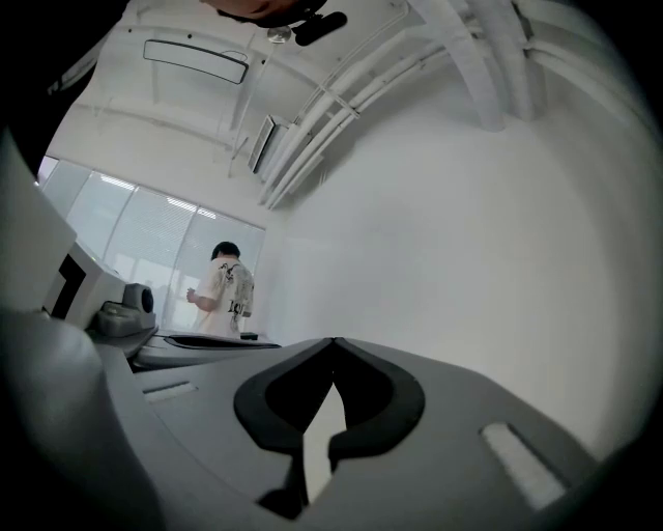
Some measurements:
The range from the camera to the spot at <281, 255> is 89 in.
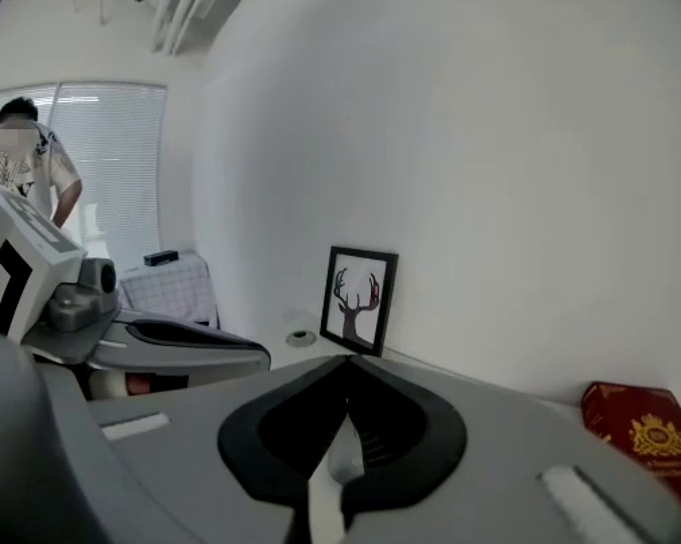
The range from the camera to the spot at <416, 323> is 14 in.
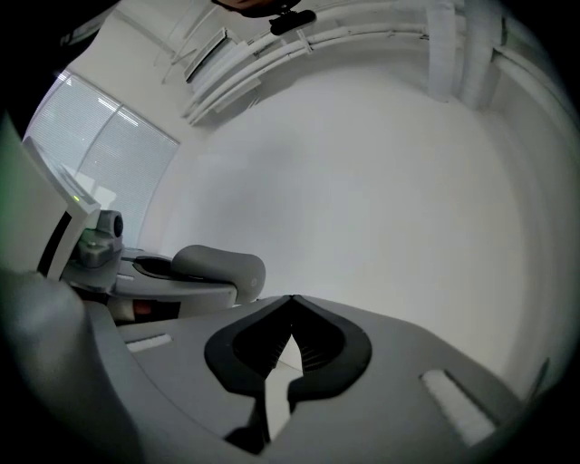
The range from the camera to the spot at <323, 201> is 19 in.
